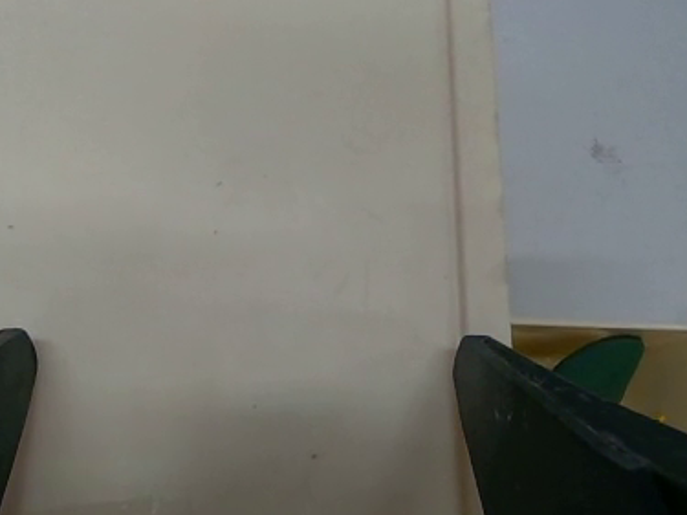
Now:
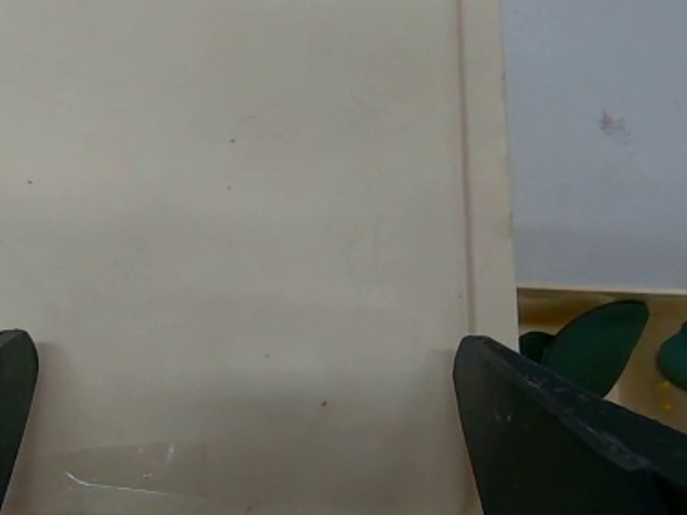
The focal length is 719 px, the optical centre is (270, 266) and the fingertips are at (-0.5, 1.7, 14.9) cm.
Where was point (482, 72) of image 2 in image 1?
[475, 109]
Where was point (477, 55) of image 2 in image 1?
[469, 92]
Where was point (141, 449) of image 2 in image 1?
[126, 505]
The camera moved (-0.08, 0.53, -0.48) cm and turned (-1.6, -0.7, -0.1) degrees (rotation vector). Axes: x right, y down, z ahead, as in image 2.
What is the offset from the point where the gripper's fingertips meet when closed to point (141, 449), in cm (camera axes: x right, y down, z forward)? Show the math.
Match in image 1: (126, 505)
Lens distortion: small
Without the rotation = (126, 505) rotated by (1.6, 0.7, 0.1) degrees = (136, 482)
Parallax in y = 482 - 449 = 33 px
Pixels from centre = 482 - 266 = 216 px
Depth = (focal length * move down - pixels from centre * move ahead) / parallax = (719 * 0.53 - 216 * (-0.48)) / 33 = (381.07 - (-103.68)) / 33 = 484.75 / 33 = 14.7 cm
Right of the camera = (x - centre x) * depth / focal length = (141 - 270) * 14.7 / 719 = -2.6 cm
Down from the camera = (y - centre y) * depth / focal length = (449 - 266) * 14.7 / 719 = 3.7 cm
From the fingertips = (right, down, depth) - fingertips = (-2.6, 3.7, 14.7) - (-0.5, 1.7, 14.9) = (-2.1, 2.0, -0.2) cm
Between the fingers? maybe
